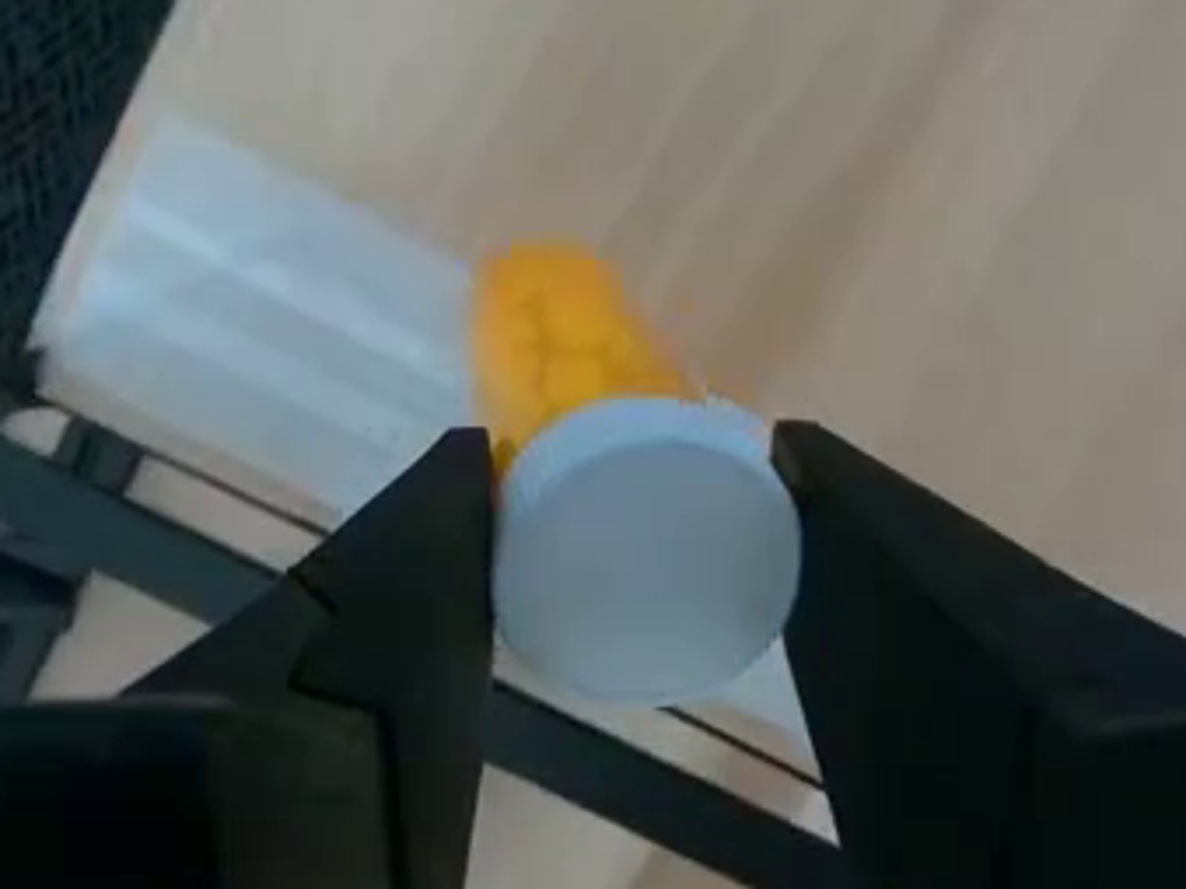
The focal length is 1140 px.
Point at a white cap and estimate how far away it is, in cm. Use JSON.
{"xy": [645, 523], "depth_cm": 9.0}
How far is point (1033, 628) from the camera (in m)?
0.066
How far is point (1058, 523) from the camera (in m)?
0.174
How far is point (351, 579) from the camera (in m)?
0.074
